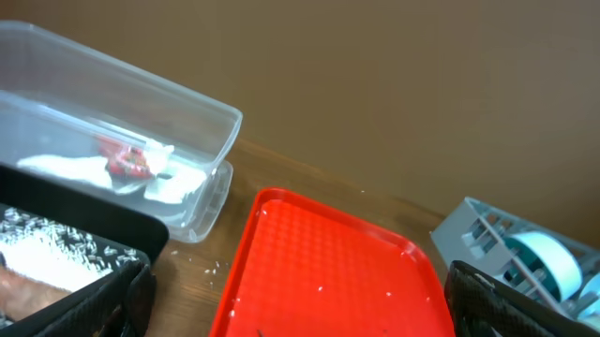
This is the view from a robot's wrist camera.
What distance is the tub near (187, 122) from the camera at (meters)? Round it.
0.45 meters.
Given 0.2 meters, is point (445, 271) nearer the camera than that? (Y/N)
N.
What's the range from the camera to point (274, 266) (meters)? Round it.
0.36 meters.
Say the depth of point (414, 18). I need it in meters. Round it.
0.51 meters.
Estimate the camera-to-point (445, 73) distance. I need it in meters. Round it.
0.55 meters.
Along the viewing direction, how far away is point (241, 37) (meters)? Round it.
0.53 meters.
